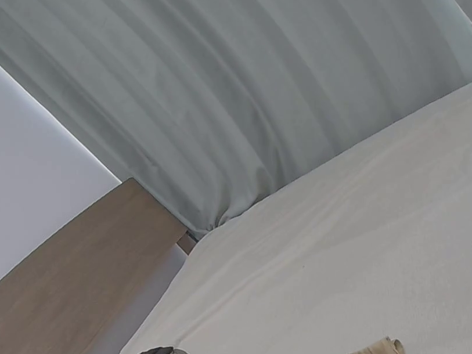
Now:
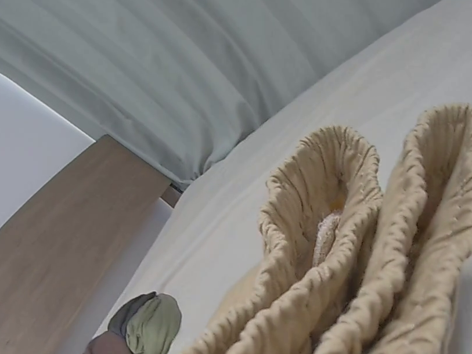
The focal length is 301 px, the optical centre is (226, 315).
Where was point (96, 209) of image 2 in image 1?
[116, 250]
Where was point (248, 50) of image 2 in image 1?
[272, 120]
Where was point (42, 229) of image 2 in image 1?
[64, 263]
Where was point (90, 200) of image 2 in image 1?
[112, 240]
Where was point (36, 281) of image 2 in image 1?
[54, 313]
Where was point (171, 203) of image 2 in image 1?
[186, 250]
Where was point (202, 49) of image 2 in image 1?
[231, 115]
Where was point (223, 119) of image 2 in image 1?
[242, 180]
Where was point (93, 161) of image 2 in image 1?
[117, 203]
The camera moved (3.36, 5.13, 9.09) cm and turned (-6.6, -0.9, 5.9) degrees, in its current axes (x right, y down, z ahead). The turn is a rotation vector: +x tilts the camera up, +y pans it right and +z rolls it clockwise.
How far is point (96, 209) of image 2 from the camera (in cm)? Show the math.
Same point in image 1: (116, 250)
Lens distortion: too large to triangulate
Depth ≈ 109.8 cm
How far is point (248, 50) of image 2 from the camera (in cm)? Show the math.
Same point in image 1: (272, 120)
Lens distortion: too large to triangulate
Depth ≈ 83.5 cm
